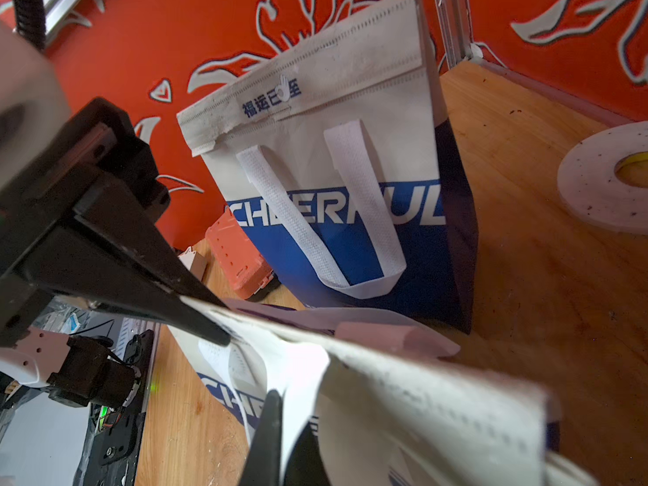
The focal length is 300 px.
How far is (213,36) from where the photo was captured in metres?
0.457

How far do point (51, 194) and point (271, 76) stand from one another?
0.473ft

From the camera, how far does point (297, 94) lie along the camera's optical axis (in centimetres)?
19.0

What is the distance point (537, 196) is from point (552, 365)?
0.557 ft

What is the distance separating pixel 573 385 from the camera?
0.860ft

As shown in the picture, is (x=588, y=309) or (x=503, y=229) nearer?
(x=588, y=309)

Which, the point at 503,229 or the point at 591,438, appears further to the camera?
the point at 503,229

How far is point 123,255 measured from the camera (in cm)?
11.2

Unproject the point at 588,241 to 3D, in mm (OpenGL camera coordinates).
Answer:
(242, 2, -312)

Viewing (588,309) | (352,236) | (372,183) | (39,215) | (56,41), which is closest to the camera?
(39,215)

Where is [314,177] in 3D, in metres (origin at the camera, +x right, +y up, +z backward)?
(-0.009, 0.047, -0.226)

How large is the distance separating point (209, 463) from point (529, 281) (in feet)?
1.335

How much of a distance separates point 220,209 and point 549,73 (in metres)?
0.610

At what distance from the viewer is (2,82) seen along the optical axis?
44 millimetres

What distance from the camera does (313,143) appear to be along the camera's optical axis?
0.686 ft

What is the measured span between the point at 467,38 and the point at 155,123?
0.577 metres

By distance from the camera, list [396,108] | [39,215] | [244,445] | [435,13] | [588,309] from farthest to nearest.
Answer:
[435,13]
[244,445]
[588,309]
[396,108]
[39,215]

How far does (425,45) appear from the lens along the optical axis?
0.505 ft

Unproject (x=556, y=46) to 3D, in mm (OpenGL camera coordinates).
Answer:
(287, 230, -410)

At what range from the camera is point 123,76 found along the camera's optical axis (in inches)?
17.67

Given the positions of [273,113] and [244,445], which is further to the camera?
[244,445]

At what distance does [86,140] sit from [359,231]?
0.584ft

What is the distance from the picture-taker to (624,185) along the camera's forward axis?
31.5 centimetres
